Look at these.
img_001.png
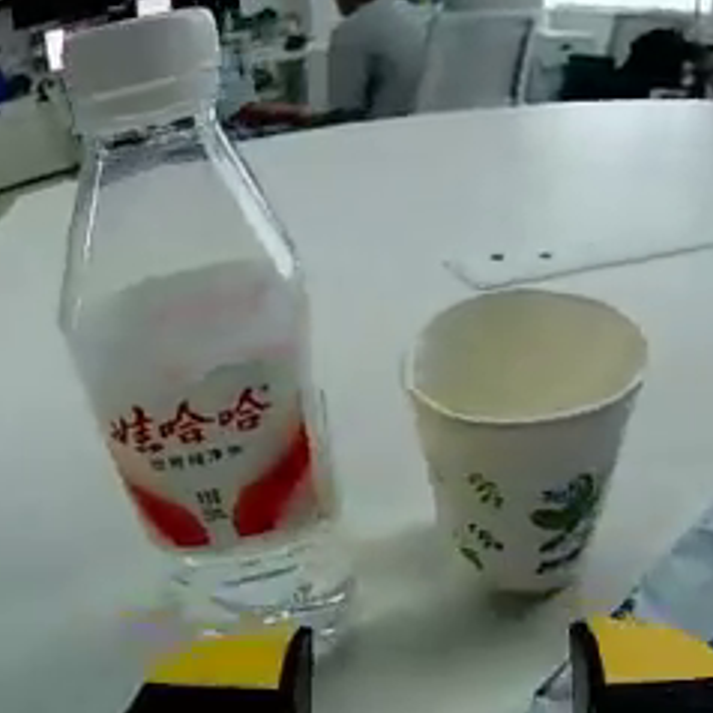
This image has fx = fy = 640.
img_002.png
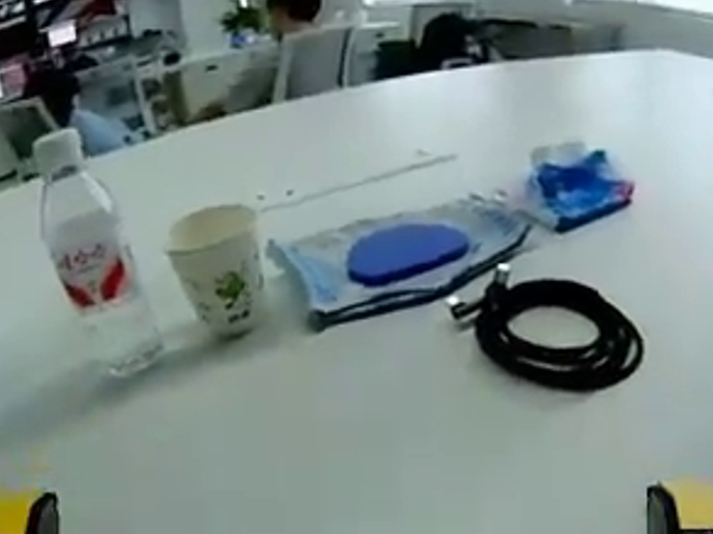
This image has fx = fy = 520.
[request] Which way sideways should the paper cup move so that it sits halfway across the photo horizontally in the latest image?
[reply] Right.
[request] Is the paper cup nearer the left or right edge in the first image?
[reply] Right.
